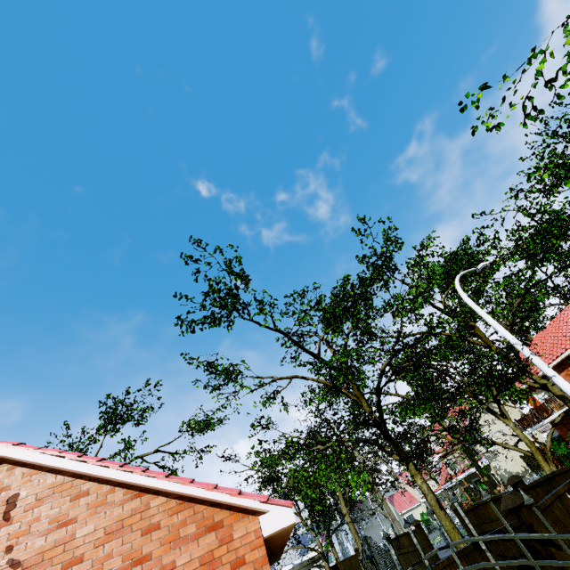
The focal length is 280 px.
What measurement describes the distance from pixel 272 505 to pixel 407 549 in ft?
34.3

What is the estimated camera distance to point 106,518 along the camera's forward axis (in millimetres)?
5301

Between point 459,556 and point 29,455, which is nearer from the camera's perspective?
point 459,556

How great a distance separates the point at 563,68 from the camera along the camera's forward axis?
12.8 feet

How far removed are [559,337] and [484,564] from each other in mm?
31544

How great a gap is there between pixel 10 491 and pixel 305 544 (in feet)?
67.1

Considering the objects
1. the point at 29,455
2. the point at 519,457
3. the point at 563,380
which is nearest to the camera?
the point at 29,455

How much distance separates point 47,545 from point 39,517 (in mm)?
542

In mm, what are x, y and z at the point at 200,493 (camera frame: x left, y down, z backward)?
(1592, 3950, -5391)

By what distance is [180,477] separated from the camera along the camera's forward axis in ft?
18.6

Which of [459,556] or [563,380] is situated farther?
[563,380]

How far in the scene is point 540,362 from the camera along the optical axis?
842 centimetres

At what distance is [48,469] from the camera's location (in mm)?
5820

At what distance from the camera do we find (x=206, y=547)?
5.07 meters

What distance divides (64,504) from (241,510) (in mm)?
3372

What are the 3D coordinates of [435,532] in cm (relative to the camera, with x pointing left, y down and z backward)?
(-1940, 3195, -3684)

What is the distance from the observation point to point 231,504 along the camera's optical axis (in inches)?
214

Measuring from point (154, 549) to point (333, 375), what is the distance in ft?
35.1

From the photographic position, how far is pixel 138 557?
4.95m

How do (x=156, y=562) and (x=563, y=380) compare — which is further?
(x=563, y=380)

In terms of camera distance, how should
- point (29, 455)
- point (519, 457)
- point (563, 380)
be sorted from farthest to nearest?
1. point (519, 457)
2. point (563, 380)
3. point (29, 455)

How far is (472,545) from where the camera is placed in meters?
3.25

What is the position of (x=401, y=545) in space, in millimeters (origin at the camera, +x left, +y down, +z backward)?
(-4913, 11012, -12047)
